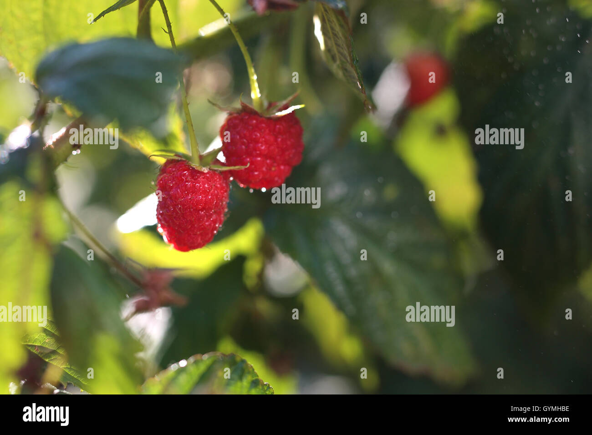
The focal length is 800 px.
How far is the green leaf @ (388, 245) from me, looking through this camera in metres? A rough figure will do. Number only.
0.24
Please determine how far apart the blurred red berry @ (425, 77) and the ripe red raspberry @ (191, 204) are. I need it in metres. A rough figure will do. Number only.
0.14
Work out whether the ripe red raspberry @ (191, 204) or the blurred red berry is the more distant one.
blurred red berry
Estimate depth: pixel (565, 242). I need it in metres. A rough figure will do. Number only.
0.22
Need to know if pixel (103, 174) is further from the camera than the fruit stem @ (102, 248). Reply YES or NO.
YES
